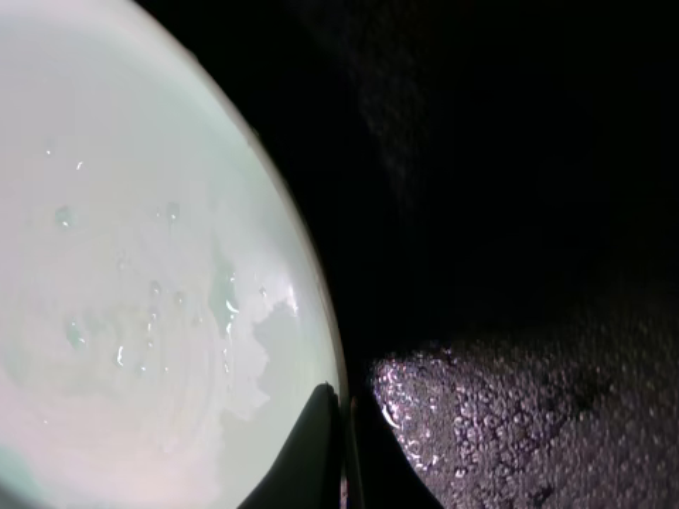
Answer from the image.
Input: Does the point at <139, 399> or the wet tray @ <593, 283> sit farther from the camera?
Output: The point at <139, 399>.
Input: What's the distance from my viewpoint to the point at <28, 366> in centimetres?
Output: ~13.3 centimeters.
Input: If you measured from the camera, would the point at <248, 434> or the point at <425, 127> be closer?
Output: The point at <425, 127>.
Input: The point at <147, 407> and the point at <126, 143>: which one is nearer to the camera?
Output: The point at <126, 143>.
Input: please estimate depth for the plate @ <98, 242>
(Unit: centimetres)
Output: ~11.5 centimeters.
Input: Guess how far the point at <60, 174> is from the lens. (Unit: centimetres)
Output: ~11.3 centimeters.
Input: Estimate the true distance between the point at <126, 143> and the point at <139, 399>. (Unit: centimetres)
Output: ~6.9 centimeters.
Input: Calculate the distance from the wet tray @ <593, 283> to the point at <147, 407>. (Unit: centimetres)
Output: ~11.4 centimeters.
